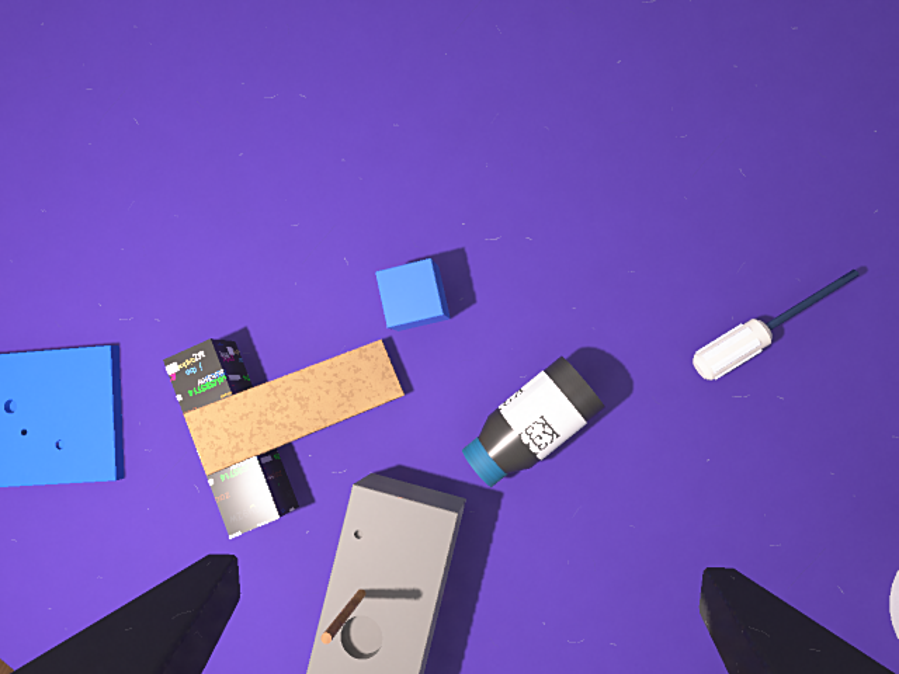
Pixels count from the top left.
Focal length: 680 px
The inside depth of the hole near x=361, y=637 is 0.9 cm.
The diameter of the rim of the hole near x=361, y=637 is 2.6 cm.
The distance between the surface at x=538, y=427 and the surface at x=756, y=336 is 14.5 cm.
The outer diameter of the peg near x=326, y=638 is 0.6 cm.
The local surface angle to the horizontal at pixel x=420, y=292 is 0°.
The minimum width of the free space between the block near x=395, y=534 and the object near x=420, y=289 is 9.7 cm.
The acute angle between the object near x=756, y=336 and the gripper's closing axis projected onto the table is 33°.
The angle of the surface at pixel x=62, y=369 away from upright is 90°.
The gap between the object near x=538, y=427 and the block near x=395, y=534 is 2.2 cm.
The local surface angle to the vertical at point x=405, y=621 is 90°.
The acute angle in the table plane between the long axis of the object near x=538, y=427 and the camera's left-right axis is 39°.
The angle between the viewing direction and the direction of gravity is 8°.
